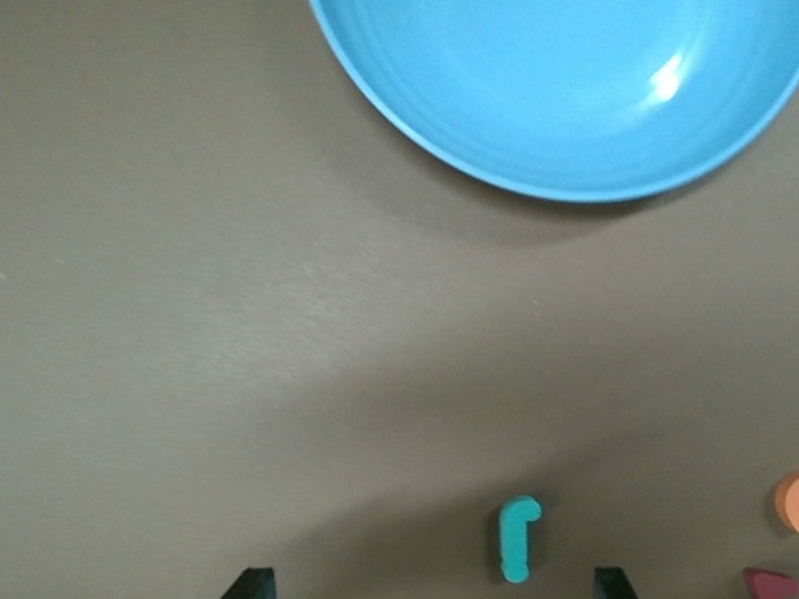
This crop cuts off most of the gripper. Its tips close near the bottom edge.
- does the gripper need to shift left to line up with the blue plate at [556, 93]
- No
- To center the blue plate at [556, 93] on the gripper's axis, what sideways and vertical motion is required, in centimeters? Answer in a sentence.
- The sideways and vertical offset from the gripper's axis to the blue plate at [556, 93] is 4 cm to the right and 16 cm up.
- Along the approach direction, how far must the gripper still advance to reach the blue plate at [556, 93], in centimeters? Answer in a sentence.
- The remaining forward travel before the fingers are even with the blue plate at [556, 93] is 9 cm.
